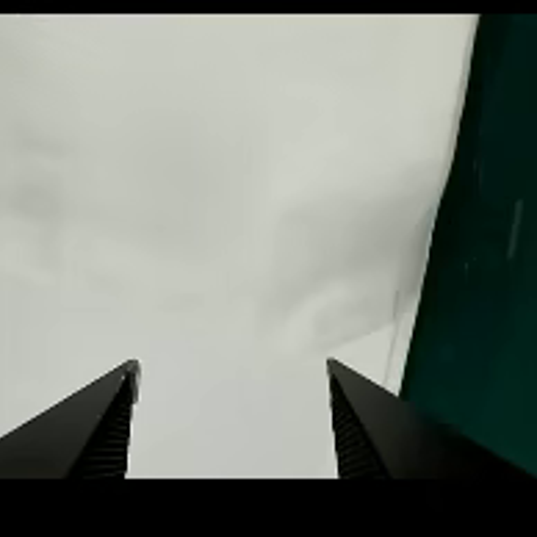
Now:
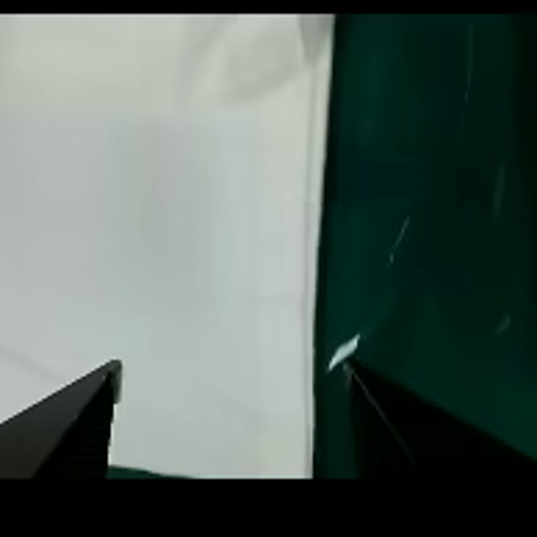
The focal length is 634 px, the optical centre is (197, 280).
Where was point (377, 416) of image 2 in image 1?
on the gripper
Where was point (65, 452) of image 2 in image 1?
on the gripper
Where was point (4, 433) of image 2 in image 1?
on the gripper
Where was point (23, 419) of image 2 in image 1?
on the gripper
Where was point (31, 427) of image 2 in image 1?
on the gripper
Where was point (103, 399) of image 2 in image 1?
on the gripper
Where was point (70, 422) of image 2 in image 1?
on the gripper
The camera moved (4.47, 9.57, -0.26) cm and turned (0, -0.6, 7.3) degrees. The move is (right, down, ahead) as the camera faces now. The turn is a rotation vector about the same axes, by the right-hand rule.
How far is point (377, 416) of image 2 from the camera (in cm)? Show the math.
Same point in image 1: it moves with the camera, so can't triangulate
Depth by eye ≈ 13.7 cm
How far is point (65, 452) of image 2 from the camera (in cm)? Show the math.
Same point in image 1: it moves with the camera, so can't triangulate
Depth by eye ≈ 12.9 cm
